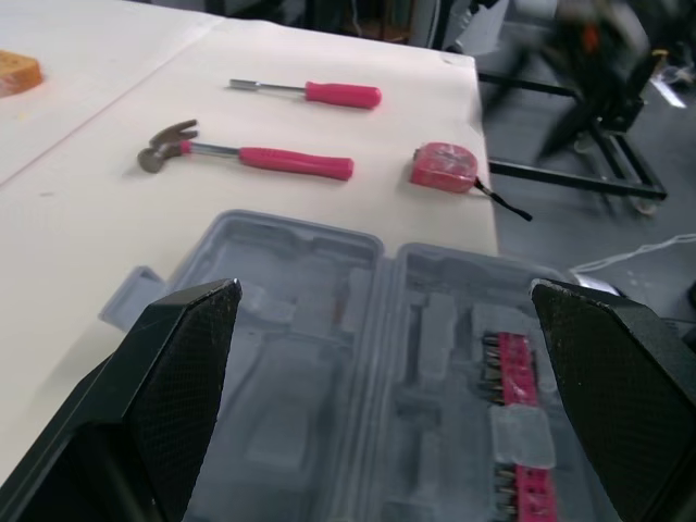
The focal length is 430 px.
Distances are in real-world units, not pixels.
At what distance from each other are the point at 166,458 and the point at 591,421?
73mm

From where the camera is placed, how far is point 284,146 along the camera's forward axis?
16.01 inches

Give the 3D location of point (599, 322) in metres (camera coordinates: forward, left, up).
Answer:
(0.076, -0.045, -0.011)

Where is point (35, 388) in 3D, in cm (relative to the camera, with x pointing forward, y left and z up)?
(21.3, 15.8, -6.5)

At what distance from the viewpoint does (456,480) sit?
197mm

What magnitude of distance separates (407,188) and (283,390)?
8.73 inches

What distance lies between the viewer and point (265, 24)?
673mm

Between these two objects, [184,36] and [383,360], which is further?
[184,36]

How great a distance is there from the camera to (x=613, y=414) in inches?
2.79

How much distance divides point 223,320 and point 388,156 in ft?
1.15

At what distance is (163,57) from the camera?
53.4 cm

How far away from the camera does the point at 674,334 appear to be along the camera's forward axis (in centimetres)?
6.7

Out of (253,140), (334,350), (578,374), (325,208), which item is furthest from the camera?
(253,140)

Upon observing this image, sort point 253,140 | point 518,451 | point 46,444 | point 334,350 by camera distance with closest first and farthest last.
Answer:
point 46,444 → point 518,451 → point 334,350 → point 253,140

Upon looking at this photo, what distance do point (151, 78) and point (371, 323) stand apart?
0.42 m

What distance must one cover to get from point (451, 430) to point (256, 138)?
0.32 meters

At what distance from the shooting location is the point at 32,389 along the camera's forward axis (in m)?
0.21

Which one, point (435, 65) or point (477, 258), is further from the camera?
point (435, 65)

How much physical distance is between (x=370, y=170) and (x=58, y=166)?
0.26 metres

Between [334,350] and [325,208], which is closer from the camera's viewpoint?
[334,350]

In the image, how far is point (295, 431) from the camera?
0.669 ft

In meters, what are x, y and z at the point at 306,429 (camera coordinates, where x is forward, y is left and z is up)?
(0.205, 0.021, -0.082)

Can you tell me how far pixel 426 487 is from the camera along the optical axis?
0.632 feet
